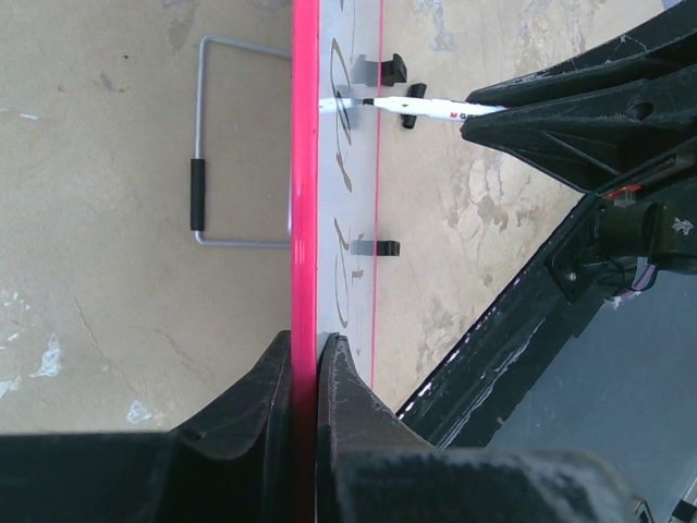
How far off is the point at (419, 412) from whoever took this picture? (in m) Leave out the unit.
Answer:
0.464
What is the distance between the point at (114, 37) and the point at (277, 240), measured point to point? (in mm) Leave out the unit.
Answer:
181
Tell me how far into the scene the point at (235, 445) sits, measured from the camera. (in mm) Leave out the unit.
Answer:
66
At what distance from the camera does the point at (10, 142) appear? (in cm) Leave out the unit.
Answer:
28.7
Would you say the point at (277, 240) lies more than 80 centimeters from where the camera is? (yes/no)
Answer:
no
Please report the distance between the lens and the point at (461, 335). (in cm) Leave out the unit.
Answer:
48.7
